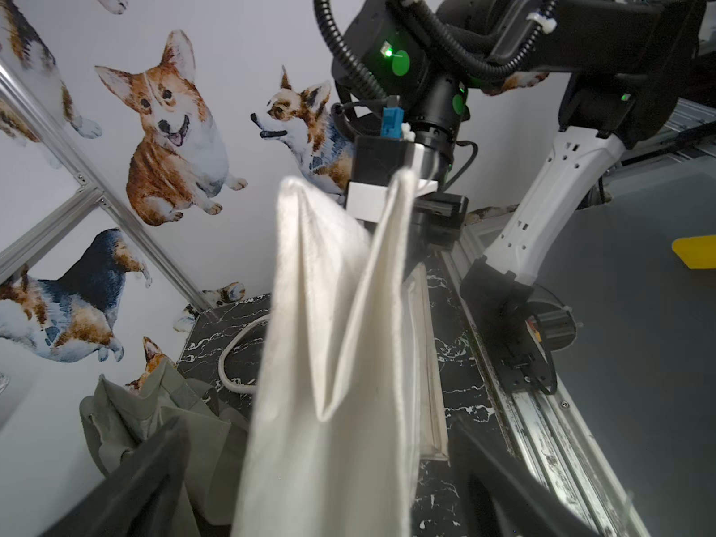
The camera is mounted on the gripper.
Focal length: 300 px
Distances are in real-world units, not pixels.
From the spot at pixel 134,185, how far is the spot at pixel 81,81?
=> 8.2 in
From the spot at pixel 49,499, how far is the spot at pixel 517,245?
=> 33.2 in
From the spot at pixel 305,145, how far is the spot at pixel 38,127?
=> 21.9 in
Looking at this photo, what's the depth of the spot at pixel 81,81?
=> 20.6 in
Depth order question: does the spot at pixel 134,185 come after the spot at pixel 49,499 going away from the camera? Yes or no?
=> yes
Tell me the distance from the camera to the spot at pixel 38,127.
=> 21.3 in
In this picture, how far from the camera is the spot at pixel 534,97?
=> 24.2 in
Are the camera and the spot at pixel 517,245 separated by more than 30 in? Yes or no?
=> no
